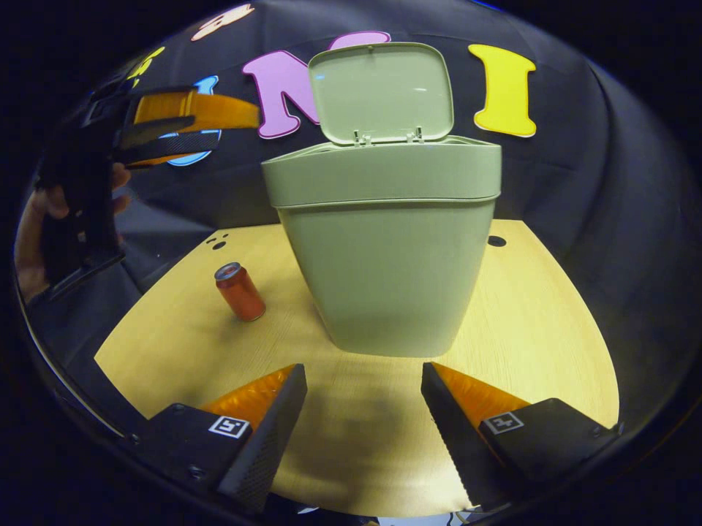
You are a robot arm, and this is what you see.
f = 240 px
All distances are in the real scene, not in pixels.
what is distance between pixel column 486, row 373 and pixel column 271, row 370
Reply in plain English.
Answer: They're about 12.9 inches apart.
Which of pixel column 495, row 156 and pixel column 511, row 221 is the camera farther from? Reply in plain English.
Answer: Pixel column 511, row 221 is further away.
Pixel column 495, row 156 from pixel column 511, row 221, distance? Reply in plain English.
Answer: Just about 22.9 inches.
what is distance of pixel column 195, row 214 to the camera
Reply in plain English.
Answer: It's about 30.5 inches away.
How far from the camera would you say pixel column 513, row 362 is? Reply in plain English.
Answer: It's about 10.0 inches away.
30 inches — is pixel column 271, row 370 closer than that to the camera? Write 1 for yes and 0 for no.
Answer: 1
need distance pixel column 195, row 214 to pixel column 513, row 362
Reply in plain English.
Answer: Around 42.6 inches.
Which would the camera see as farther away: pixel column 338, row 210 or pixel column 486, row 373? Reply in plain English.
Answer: Pixel column 486, row 373 is more distant.
